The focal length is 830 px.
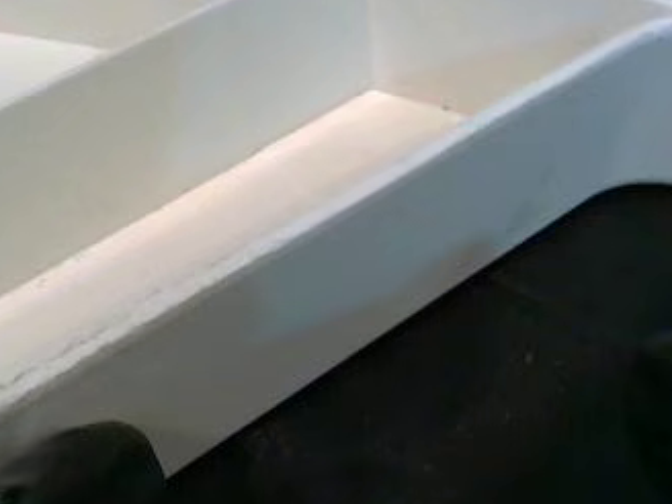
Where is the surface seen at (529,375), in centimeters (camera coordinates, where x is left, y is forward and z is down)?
(-3.1, 13.5, 2.0)

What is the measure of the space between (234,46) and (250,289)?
6.8 centimetres

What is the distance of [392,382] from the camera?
5.37 inches

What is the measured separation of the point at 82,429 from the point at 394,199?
4.9 cm

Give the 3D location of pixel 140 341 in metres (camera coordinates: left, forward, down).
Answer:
(0.022, 0.093, 0.010)

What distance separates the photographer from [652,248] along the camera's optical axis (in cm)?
15.0

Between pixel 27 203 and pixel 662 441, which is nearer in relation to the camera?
pixel 662 441

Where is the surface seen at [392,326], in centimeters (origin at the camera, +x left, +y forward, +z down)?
(-1.0, 14.4, 1.3)

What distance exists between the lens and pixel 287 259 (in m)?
0.104

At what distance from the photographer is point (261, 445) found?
0.129 m

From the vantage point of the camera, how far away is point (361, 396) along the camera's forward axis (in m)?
0.135

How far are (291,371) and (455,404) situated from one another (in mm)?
28

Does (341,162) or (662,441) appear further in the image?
(341,162)

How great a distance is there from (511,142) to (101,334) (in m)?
0.065

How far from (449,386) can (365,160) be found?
0.051 meters

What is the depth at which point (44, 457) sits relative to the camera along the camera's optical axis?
79 mm

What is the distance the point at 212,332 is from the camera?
103mm

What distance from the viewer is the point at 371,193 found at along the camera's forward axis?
10.6cm

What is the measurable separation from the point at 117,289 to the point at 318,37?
64mm

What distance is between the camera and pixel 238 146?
0.549 ft
